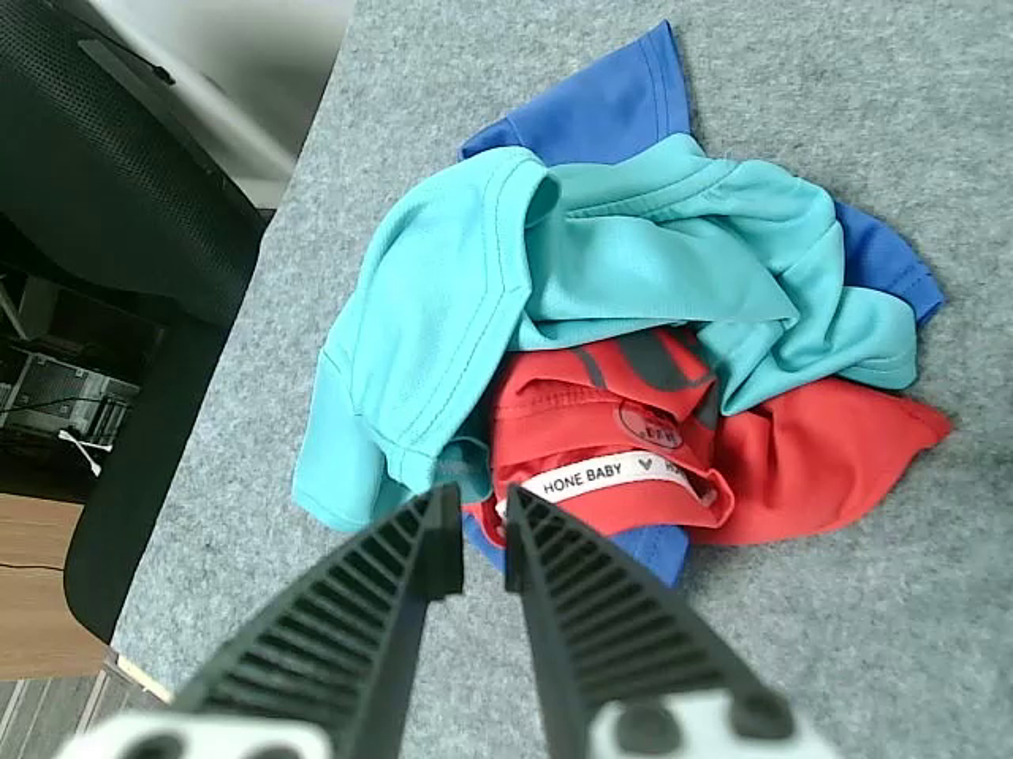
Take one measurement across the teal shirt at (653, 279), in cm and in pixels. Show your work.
Real span ≈ 22.1 cm
Edges: (318, 368), (841, 230)
Span in the image = √((841 - 318)² + (368 - 230)²) = 541 px
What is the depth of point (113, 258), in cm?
73.7
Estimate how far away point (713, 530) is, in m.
0.274
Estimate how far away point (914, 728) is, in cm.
24.9
